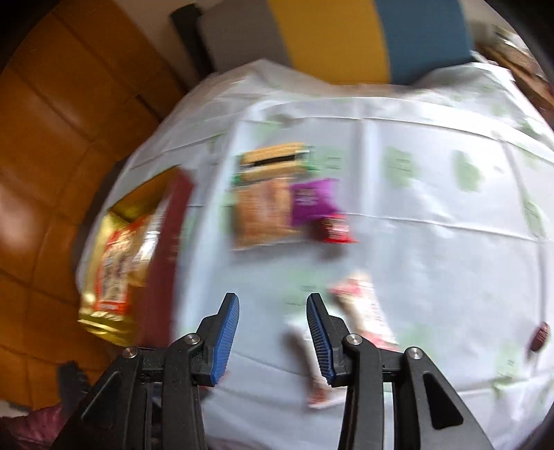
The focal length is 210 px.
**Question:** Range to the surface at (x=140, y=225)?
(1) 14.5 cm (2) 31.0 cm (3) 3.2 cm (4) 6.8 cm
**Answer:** 2

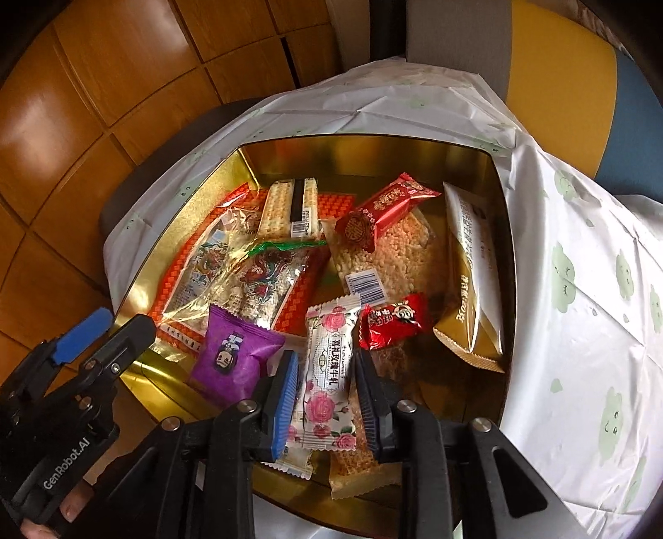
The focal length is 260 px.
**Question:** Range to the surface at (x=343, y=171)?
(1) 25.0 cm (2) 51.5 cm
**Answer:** 1

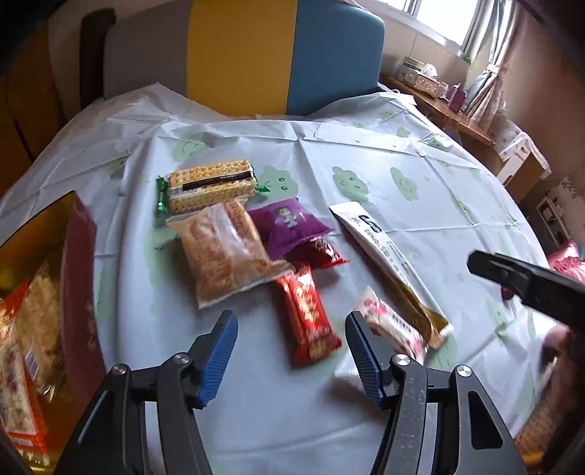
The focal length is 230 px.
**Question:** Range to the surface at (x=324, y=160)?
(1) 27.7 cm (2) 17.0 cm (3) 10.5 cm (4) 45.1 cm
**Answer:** 1

